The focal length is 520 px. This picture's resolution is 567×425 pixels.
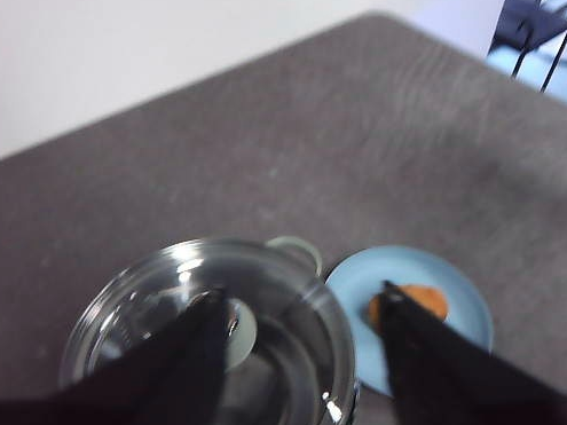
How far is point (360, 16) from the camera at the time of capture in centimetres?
118.0

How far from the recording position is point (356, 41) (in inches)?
43.19

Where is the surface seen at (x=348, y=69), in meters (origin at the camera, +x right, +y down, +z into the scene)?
(0.129, -0.284, 1.017)

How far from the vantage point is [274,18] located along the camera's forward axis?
3.355 ft

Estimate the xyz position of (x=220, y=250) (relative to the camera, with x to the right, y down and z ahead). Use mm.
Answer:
(-63, 38, 526)

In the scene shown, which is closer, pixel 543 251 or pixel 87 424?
pixel 87 424

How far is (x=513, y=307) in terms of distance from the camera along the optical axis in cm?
65.1

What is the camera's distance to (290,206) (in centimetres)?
75.6

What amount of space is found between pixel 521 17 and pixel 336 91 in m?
1.364

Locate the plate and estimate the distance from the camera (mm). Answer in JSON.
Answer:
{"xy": [467, 315], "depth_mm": 623}

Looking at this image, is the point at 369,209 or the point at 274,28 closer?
the point at 369,209

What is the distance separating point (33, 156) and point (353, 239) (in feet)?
1.651

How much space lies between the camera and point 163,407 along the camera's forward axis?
0.088 m

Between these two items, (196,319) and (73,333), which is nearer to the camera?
(196,319)

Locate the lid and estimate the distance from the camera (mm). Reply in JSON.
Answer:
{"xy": [296, 360], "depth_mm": 512}

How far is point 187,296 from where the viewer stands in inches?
20.33

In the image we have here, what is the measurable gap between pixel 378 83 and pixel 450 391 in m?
0.955

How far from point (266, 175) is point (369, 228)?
0.180 metres

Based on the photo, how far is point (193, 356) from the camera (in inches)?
3.97
